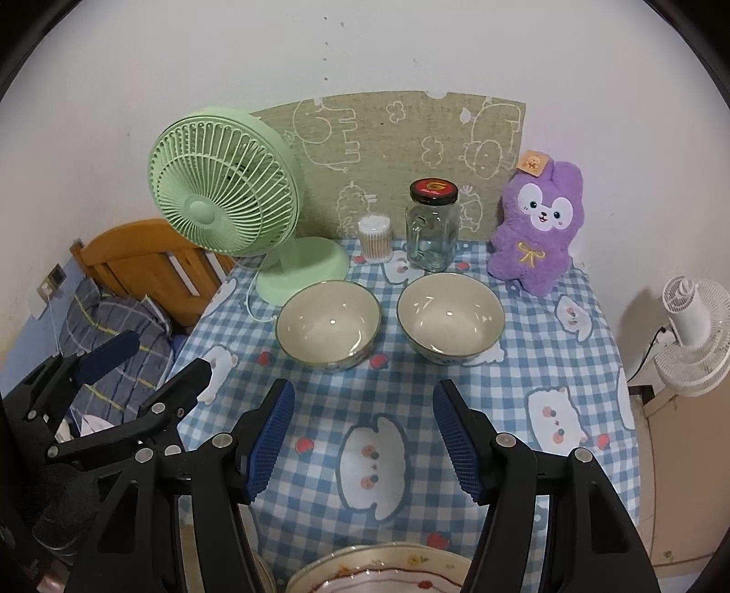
distance camera to point (289,518) - 0.238 metres
nearer item, point (326,252) vs point (486,464) - Point (486,464)
point (154,223) → point (600,332) length - 0.961 metres
point (302,406) distance from viewpoint - 0.330 metres
point (600,332) z distance from camera - 0.319 metres
